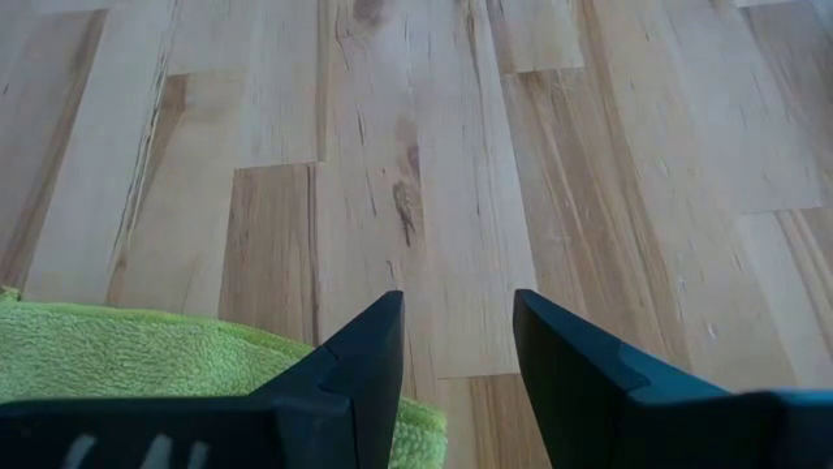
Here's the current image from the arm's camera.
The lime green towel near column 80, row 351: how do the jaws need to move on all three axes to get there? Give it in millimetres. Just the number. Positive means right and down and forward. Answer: (-149, +48, +47)
